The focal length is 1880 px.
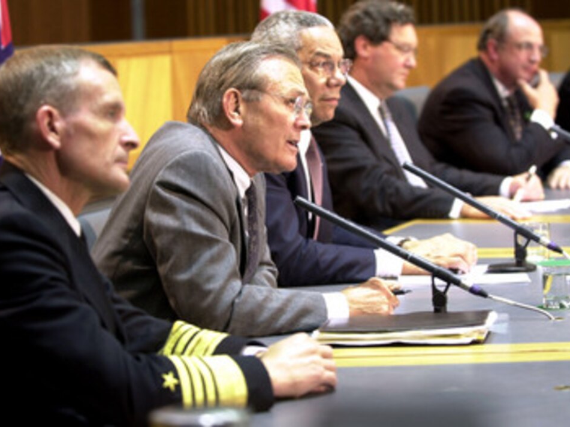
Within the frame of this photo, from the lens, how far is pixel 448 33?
11.8 metres

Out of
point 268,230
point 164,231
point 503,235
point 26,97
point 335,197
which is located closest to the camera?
point 26,97

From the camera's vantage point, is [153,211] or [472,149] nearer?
[153,211]

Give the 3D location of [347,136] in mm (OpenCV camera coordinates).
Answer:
(228, -281, 6889)

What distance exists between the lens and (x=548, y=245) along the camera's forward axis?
4728 mm

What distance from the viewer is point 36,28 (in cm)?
1152

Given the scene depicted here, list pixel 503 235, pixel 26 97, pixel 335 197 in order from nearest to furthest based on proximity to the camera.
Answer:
1. pixel 26 97
2. pixel 503 235
3. pixel 335 197

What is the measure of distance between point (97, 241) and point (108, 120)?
3.74 ft

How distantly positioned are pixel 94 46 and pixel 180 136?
15.7 feet

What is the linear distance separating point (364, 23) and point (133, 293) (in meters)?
3.93

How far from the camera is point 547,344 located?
139 inches

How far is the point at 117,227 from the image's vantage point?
3941 mm

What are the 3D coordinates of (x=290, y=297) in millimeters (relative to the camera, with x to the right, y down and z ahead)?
(11, 170, 3809)

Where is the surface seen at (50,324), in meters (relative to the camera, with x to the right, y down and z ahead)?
(-0.32, 0.15, 2.59)

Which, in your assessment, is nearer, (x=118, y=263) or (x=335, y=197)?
(x=118, y=263)

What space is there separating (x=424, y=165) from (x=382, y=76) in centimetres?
45

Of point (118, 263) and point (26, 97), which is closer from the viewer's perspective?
point (26, 97)

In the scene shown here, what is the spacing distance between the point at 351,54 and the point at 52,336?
5.15m

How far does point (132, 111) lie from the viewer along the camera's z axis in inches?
365

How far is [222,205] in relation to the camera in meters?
3.86

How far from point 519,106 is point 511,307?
5046mm

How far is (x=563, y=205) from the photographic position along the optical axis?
22.5 ft

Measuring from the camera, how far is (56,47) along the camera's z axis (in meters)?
2.93
